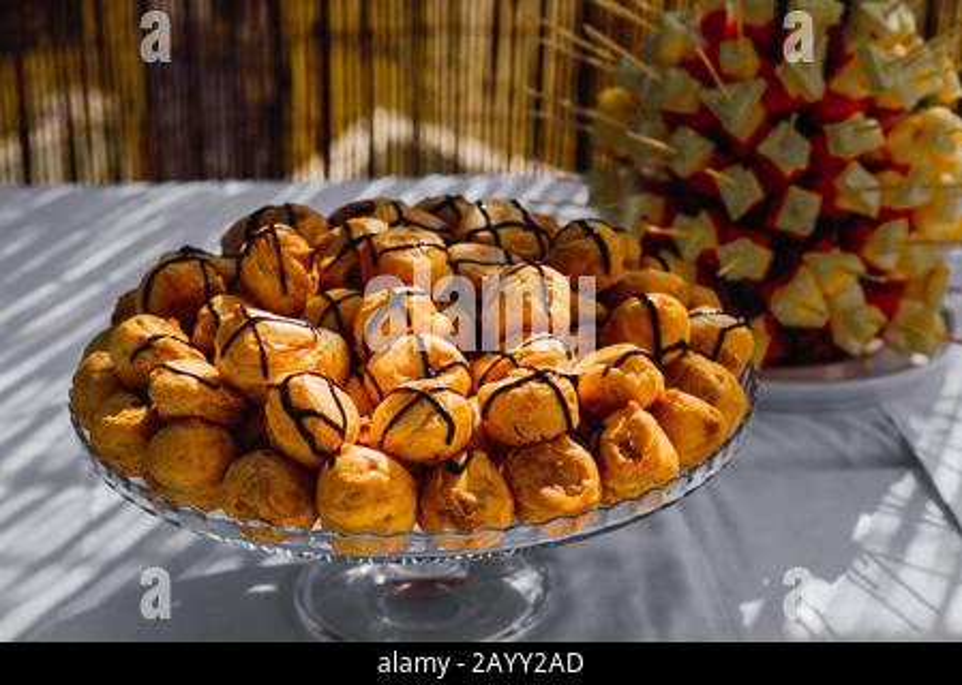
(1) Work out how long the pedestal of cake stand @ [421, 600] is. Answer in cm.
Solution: 12.1 centimeters.
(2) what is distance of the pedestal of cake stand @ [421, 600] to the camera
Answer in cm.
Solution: Approximately 102.3 centimeters.
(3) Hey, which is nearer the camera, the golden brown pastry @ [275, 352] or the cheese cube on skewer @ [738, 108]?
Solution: The golden brown pastry, I think.
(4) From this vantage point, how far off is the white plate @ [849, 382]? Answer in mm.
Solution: I'd say 1158 millimeters.
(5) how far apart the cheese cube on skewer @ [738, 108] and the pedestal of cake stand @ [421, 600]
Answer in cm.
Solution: Best guess: 31.1 centimeters.
